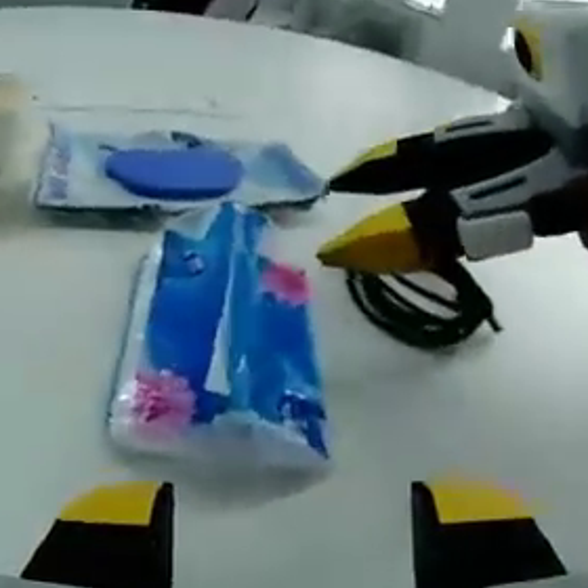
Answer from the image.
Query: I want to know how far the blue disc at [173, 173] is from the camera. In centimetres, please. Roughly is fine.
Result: 31 centimetres
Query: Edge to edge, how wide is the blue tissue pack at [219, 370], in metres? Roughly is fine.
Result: 0.10 metres
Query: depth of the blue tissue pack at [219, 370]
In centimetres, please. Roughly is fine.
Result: 17 centimetres
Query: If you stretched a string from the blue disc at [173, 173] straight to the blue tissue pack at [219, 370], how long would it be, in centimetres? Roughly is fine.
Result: 20 centimetres
